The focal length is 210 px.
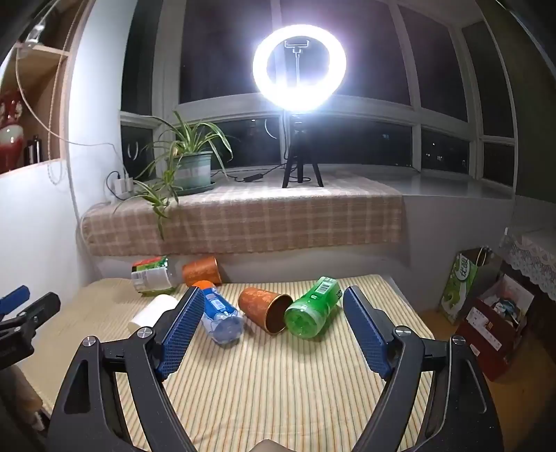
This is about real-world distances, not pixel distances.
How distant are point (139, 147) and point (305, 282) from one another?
102.8cm

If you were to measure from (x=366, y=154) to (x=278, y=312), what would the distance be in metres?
1.151

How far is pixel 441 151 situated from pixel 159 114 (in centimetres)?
185.5

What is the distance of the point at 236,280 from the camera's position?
0.521m

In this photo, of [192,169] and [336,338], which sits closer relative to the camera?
[336,338]

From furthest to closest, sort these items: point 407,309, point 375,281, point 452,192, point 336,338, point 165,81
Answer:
point 165,81, point 452,192, point 375,281, point 407,309, point 336,338

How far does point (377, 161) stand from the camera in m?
1.172

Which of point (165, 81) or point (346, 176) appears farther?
point (165, 81)

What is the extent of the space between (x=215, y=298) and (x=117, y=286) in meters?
0.348

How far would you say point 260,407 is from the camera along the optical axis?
0.676 feet

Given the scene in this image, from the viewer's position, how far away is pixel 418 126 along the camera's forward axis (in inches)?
40.66

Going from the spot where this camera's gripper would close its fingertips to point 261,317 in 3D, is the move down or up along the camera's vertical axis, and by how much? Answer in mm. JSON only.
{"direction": "down", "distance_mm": 100}

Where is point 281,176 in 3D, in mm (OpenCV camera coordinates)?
(28, -195, 743)

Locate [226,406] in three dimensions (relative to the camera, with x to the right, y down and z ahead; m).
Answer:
(-0.063, 0.230, 0.205)

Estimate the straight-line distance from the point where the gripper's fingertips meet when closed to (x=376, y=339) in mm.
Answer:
71

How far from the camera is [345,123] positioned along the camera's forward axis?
1090mm

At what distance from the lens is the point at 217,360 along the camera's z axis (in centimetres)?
28.1

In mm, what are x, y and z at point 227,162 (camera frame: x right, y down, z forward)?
(-274, -400, 1181)

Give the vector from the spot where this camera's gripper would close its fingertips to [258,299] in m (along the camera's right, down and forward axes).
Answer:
(-0.028, 0.076, 0.214)

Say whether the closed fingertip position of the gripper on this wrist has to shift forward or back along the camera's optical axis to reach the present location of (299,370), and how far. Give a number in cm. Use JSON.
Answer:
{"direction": "forward", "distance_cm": 13.3}

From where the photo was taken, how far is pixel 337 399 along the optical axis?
207 mm

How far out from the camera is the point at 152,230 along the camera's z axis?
1.563 ft

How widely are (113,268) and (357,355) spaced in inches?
26.63

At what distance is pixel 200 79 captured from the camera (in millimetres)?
959

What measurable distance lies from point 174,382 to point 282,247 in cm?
36.3

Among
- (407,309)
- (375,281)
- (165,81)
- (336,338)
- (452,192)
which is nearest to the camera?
(336,338)

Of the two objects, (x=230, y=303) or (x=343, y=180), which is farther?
(x=343, y=180)
